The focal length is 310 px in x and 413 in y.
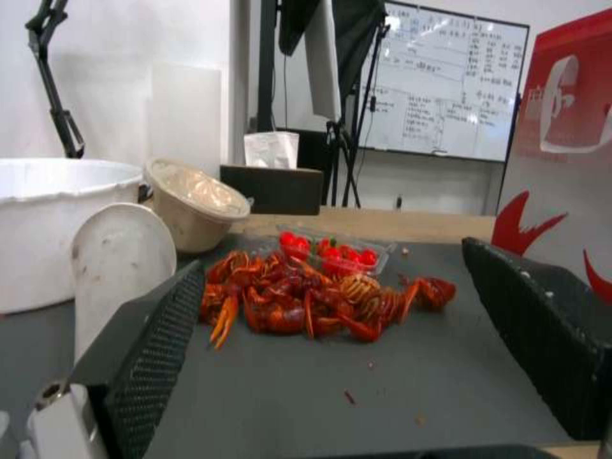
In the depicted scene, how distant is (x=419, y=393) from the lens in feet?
0.83

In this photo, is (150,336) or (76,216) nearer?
(150,336)

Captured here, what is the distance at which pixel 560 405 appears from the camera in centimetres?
8.0

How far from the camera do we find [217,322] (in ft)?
1.02

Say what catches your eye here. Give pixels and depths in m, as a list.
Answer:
- translucent cup (122, 268): 0.233 m

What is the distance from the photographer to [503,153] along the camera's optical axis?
2.83m

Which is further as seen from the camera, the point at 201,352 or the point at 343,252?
the point at 343,252

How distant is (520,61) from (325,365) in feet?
10.58

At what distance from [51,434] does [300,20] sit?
111.5 centimetres

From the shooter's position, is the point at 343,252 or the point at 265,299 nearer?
the point at 265,299

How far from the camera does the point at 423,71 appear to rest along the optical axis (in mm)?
2532

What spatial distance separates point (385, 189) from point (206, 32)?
2461mm

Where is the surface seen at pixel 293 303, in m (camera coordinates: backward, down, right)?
(-0.312, 0.054, -0.012)

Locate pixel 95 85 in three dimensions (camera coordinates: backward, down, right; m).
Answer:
(-0.694, -0.249, -0.474)

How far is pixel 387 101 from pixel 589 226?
2.28 meters

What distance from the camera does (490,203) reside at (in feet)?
10.47

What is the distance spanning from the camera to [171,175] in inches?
18.20

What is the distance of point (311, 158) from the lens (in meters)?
2.65
